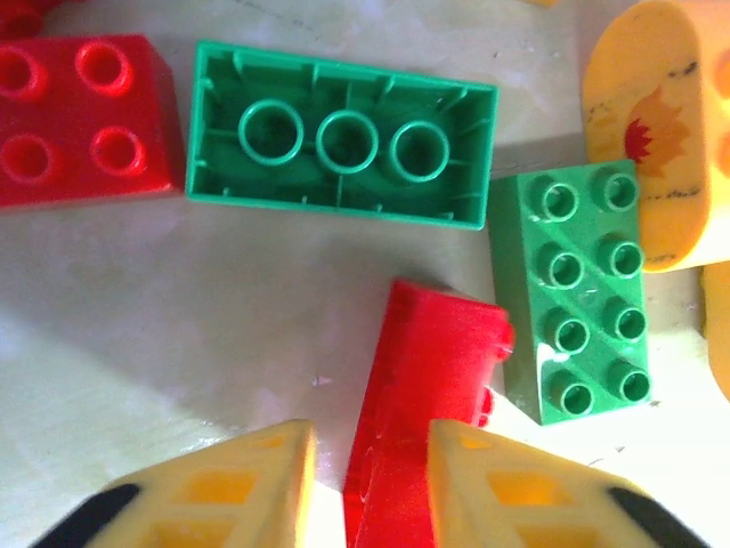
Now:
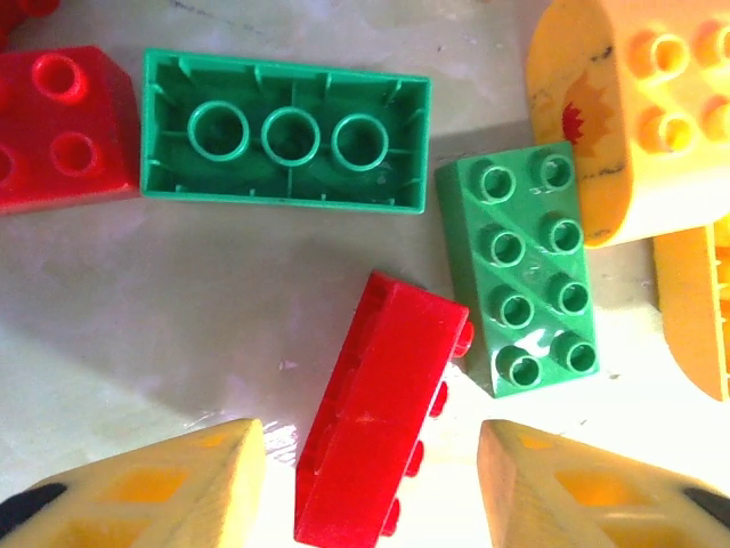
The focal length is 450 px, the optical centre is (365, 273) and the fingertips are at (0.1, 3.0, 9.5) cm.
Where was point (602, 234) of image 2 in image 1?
[666, 259]
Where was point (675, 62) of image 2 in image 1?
out of view
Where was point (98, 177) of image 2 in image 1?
[140, 176]
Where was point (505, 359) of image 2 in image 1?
[557, 385]
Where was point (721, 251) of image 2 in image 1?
out of view
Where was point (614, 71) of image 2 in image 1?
[697, 89]
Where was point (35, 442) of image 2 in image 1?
[52, 453]
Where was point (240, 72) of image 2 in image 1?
[295, 70]
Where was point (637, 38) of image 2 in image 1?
[724, 55]
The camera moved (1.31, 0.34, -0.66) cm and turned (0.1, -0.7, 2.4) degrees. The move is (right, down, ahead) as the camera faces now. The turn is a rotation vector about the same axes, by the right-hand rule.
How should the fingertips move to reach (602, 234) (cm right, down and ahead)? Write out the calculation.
In image 1: (666, 259)
Lens distortion: small
Without the rotation = (666, 259) rotated by (-0.1, 0.7, -2.4) degrees = (673, 247)
Shift in x = 673 - 602 = 71 px
Pixels from centre = 673 - 365 = 308 px
Depth = (focal length * move right - pixels from centre * move ahead) / shift = (450 * 1.31 - 308 * (-0.66)) / 71 = (589.5 - (-203.28)) / 71 = 792.78 / 71 = 11.2 cm
Right of the camera = (x - centre x) * depth / focal length = (602 - 365) * 11.2 / 450 = 5.9 cm
Down from the camera = (y - centre y) * depth / focal length = (234 - 273) * 11.2 / 450 = -1.0 cm
From the fingertips = (right, down, depth) - fingertips = (5.9, -1.0, 11.2) - (0.1, 3.0, 9.5) = (5.8, -4.0, 1.7) cm
Between the fingers? no
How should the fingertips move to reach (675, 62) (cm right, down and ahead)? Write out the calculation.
In image 1: out of view, so can't triangulate
Estimated depth ~ 9.4 cm
Right of the camera ~ 6.6 cm
Down from the camera ~ -4.5 cm
From the fingertips = (right, down, depth) - fingertips = (6.6, -4.5, 9.4) - (0.1, 3.0, 9.5) = (6.5, -7.5, -0.1) cm
Between the fingers? no
